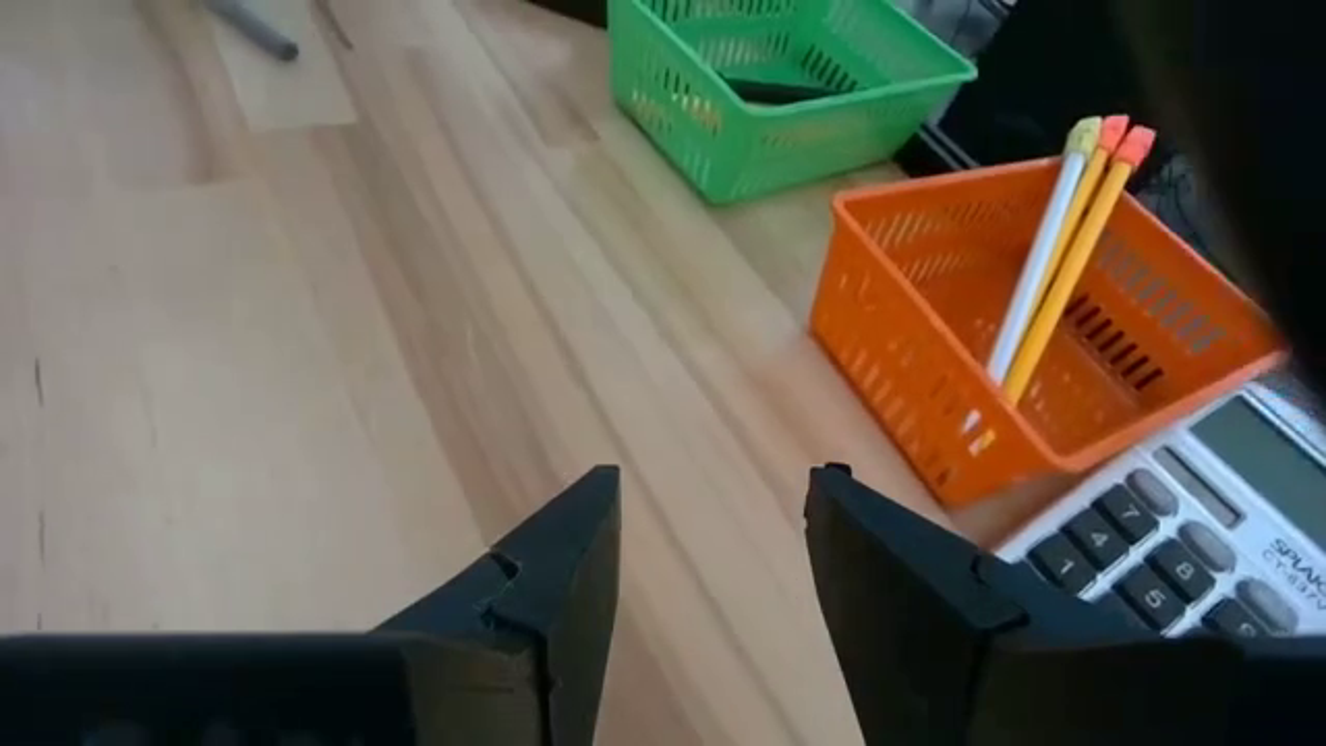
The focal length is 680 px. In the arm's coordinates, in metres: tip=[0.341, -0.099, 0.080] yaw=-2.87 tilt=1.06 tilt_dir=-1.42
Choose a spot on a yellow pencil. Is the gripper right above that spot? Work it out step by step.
Yellow pencil: pixel (1134, 148)
Going straight down, the gripper lands at: (622, 658)
Offset right in the picture ≈ 0.195 m
Offset up in the picture ≈ 0.196 m
Picture right, in the arm's axes = (cos(yaw), sin(yaw)) = (cos(-2.87), sin(-2.87)) = (-0.963, -0.268)
Picture up, in the arm's axes = (-sin(yaw), cos(yaw)) = (0.268, -0.963)
Move = offset right × picture right + offset up × picture up = 0.195 × (-0.963, -0.268) + 0.196 × (0.268, -0.963) = (-0.135, -0.241) m
New position = tip + move = (0.341, -0.099) + (-0.135, -0.241) = (0.206, -0.340) m
Length of the move = √((-0.135)² + (-0.241)²) = 0.276 m
Lined up (within 0.02 m)? 0.276 ≥ 0.02, so no
